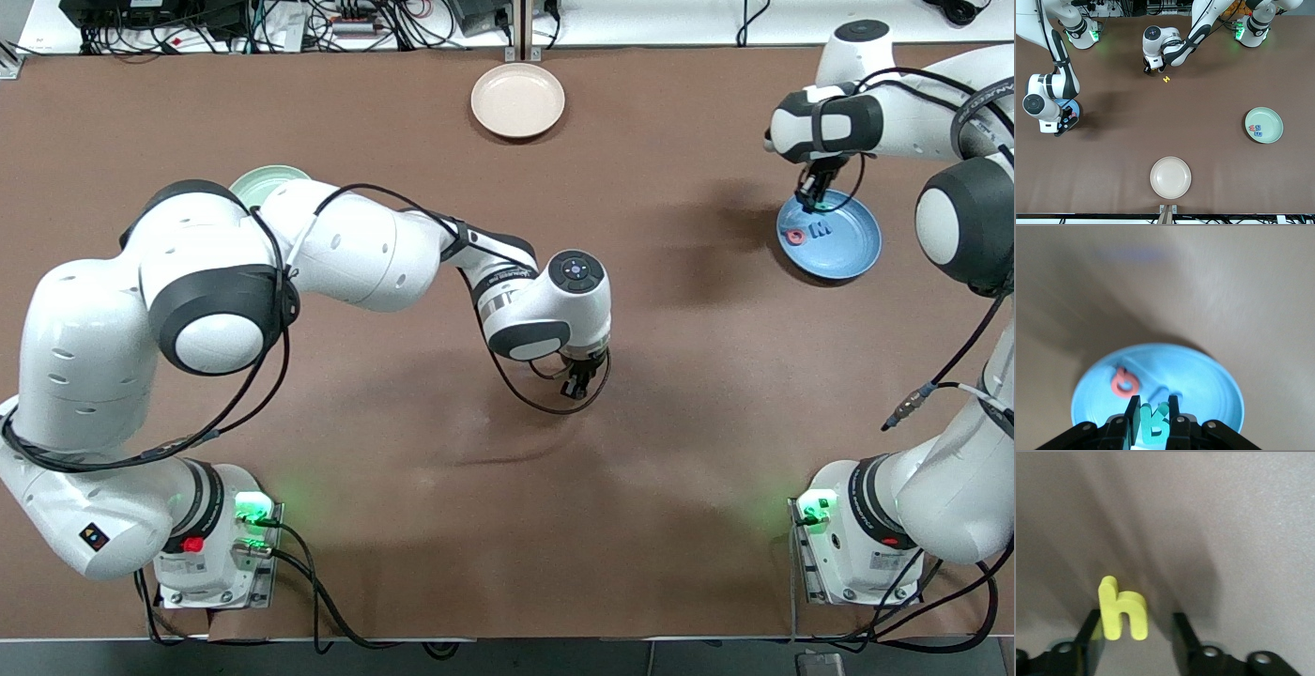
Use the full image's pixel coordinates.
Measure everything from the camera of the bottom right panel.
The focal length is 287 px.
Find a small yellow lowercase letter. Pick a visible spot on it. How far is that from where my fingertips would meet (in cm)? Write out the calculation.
Where the fingertips would meet: pixel (1139, 635), depth ≈ 16.4 cm
Small yellow lowercase letter: pixel (1111, 611), depth ≈ 14.1 cm
Forward = object depth - fingertip depth = 14.1 - 16.4 = -2.3 cm
Right of the fingertips ≈ -1.2 cm
Down from the fingertips ≈ -2.1 cm
Distance = √(forward² + right² + down²) = √((-2.3)² + (-1.2)² + (-2.1)²) = 3.3 cm
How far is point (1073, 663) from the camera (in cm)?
10.6
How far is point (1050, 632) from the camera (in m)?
0.158
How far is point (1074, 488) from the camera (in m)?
0.131
